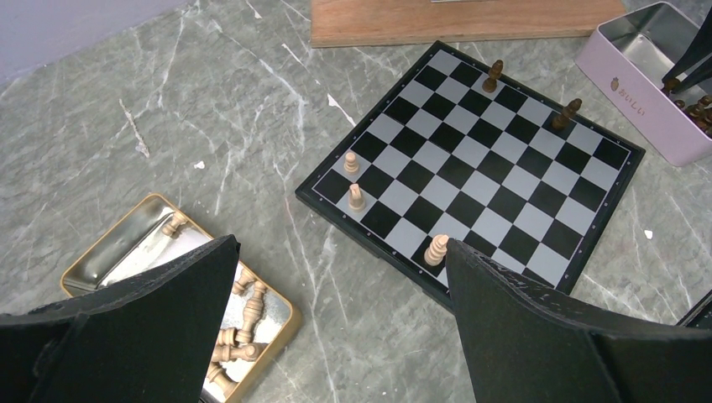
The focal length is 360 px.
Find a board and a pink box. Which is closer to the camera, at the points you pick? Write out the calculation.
Board: pixel (480, 176), depth ≈ 39.4 cm
Pink box: pixel (636, 45), depth ≈ 49.0 cm
Comparison: 39.4 < 49.0
Answer: board
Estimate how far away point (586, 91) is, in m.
0.46
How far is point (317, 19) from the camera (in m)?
0.50
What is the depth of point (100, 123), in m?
0.45
